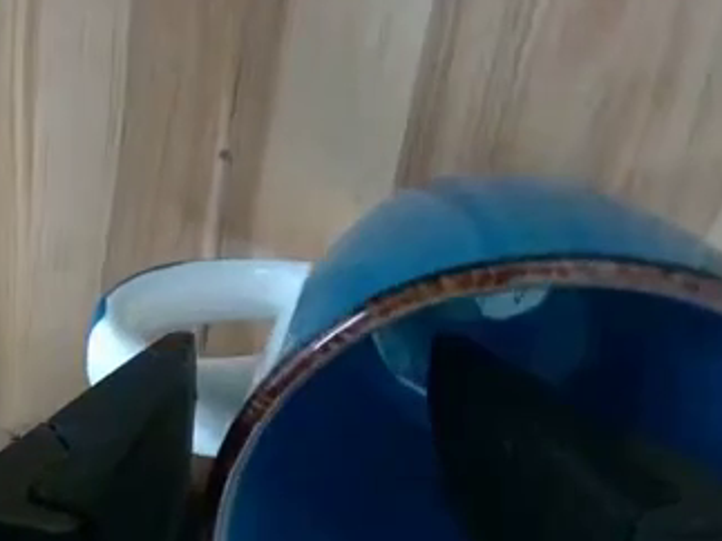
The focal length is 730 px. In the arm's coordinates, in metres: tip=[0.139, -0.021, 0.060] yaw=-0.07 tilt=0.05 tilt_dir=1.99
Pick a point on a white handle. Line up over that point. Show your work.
White handle: pixel (191, 293)
Where the gripper would land: (305, 225)
Gap right in the image ≈ -0.027 m
Gap up in the image ≈ -0.011 m
Image right, in the arm's axes = (cos(yaw), sin(yaw)) = (cos(-0.07), sin(-0.07)) = (0.998, -0.070)
Image up, in the arm's axes = (-sin(yaw), cos(yaw)) = (0.070, 0.998)
Move = gap right * image right + gap up * image up = -0.027 * (0.998, -0.070) + (-0.011) * (0.070, 0.998) = (-0.028, -0.009) m
New position = tip + move = (0.139, -0.021) + (-0.028, -0.009) = (0.111, -0.030) m
Length of the move = sqrt((-0.028)^2 + (-0.009)^2) = 0.029 m
Already lined up (within 0.02 m)? 0.029 >= 0.02, so no
